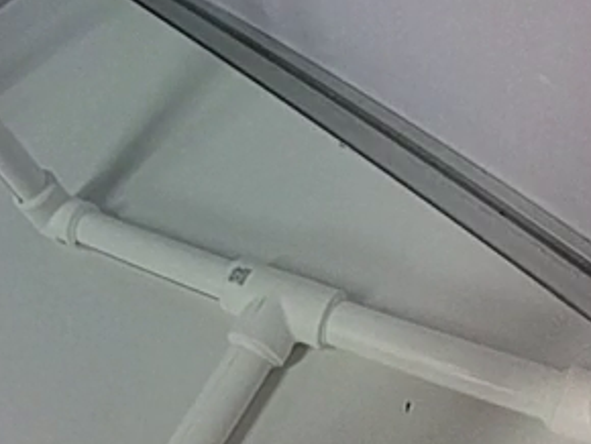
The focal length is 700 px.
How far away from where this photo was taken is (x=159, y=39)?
0.603m

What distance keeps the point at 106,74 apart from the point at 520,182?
36.3 cm

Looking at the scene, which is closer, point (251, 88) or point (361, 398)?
point (361, 398)

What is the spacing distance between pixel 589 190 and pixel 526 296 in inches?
2.67

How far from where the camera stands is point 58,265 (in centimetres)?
47.0

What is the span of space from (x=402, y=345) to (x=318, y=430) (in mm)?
63

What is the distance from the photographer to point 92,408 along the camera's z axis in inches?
15.59

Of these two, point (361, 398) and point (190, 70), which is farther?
point (190, 70)

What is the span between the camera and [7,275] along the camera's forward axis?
47.5 centimetres

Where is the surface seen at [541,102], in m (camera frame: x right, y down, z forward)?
(0.132, -0.061, 0.358)

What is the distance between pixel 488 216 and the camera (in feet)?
1.384

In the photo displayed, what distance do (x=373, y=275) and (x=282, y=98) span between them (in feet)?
0.609

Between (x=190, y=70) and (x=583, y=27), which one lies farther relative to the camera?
(x=190, y=70)

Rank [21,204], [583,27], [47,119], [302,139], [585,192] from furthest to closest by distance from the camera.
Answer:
[47,119], [302,139], [21,204], [585,192], [583,27]

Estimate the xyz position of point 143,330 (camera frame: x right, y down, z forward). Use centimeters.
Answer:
(-9.2, 6.8, 42.2)

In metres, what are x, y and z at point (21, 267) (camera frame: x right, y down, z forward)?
(-0.195, 0.036, 0.477)

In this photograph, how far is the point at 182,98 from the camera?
545 millimetres

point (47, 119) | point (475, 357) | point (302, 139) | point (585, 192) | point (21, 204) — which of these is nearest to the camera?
point (475, 357)

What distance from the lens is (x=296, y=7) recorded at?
20.19 inches

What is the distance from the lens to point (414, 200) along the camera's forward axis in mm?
433

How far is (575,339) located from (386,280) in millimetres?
114

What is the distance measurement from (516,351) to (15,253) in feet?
1.146

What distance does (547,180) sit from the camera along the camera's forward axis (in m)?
0.399
